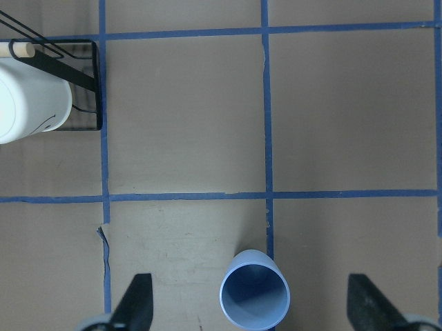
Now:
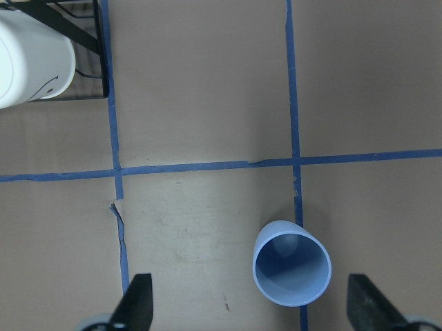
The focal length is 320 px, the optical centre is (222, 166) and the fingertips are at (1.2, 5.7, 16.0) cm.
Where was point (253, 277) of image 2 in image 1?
[220, 302]
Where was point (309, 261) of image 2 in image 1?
[272, 290]
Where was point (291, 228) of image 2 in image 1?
[258, 258]
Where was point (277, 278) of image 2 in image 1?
[244, 303]
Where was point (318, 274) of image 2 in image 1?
[279, 302]
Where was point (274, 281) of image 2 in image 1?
[241, 306]
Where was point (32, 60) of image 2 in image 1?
[33, 103]
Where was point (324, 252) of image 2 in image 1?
[283, 282]
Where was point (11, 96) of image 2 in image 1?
[13, 133]
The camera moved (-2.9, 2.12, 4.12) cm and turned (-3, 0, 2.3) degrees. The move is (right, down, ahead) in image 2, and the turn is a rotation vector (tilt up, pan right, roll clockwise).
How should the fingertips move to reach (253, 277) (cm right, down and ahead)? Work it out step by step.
Same point in image 1: (220, 302)
Lens distortion: small
Without the rotation = (220, 302) rotated by (3, 0, -2.3) degrees = (225, 283)
Disparity in x = 225 − 253 = -28 px
Pixels from centre = 225 − 222 = 3 px
Depth = (focal length × move right − pixels from centre × move ahead) ÷ disparity = (320 × (-2.9) − 3 × 4.12) ÷ (-28) = (-928 − 12.36) ÷ (-28) = -940.36 ÷ (-28) = 33.6 cm
Right of the camera = (x − centre x) × depth ÷ focal length = (253 − 222) × 33.6 ÷ 320 = 3.3 cm
Down from the camera = (y − centre y) × depth ÷ focal length = (277 − 166) × 33.6 ÷ 320 = 11.7 cm
From the fingertips = (right, down, depth) − fingertips = (3.3, 11.7, 33.6) − (1.2, 5.7, 16.0) = (2.1, 6.0, 17.6) cm
Between the fingers? no
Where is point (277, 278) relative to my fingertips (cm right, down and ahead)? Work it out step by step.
Same point in image 1: (244, 303)
Lens distortion: small
Without the rotation = (244, 303) rotated by (3, 0, -2.3) degrees = (249, 283)
Disparity in x = 249 − 277 = -28 px
Pixels from centre = 249 − 222 = 27 px
Depth = (focal length × move right − pixels from centre × move ahead) ÷ disparity = (320 × (-2.9) − 27 × 4.12) ÷ (-28) = (-928 − 111.24) ÷ (-28) = -1039.24 ÷ (-28) = 37.1 cm
Right of the camera = (x − centre x) × depth ÷ focal length = (277 − 222) × 37.1 ÷ 320 = 6.4 cm
Down from the camera = (y − centre y) × depth ÷ focal length = (278 − 166) × 37.1 ÷ 320 = 13.0 cm
From the fingertips = (right, down, depth) − fingertips = (6.4, 13.0, 37.1) − (1.2, 5.7, 16.0) = (5.2, 7.3, 21.1) cm
Between the fingers? no
